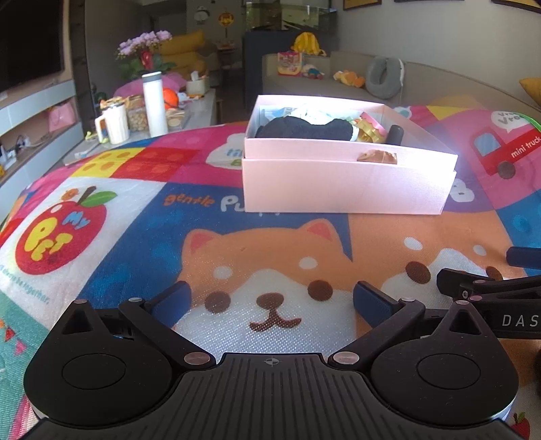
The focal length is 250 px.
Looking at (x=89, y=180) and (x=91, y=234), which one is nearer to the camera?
(x=91, y=234)

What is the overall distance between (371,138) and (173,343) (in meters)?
0.286

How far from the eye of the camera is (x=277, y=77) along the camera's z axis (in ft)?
6.028

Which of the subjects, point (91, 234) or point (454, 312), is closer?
point (454, 312)

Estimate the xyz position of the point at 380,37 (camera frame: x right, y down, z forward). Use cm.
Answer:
(89.3, -151.3, 150.2)

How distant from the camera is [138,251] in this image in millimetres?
185

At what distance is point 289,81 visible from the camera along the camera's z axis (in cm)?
160.1

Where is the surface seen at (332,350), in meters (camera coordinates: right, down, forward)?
(0.034, 0.071, 0.125)

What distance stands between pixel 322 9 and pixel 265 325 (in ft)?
10.271

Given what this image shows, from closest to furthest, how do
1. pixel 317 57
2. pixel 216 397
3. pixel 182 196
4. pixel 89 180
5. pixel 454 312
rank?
pixel 216 397 < pixel 454 312 < pixel 182 196 < pixel 89 180 < pixel 317 57

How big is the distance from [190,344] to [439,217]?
0.837 ft

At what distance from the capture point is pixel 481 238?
192 millimetres

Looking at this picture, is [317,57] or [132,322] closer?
[132,322]

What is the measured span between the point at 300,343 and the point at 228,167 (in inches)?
8.75

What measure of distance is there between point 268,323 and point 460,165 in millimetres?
326

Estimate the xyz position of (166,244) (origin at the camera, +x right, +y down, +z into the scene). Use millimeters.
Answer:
(-84, 17, 192)

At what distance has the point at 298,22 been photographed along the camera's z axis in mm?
2138

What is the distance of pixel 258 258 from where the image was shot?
0.594 feet

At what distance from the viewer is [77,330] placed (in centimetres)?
6.9

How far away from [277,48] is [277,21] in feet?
1.625

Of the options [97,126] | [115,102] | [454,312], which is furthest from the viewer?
[115,102]

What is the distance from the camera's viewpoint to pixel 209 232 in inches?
8.03

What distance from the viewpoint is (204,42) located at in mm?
2218
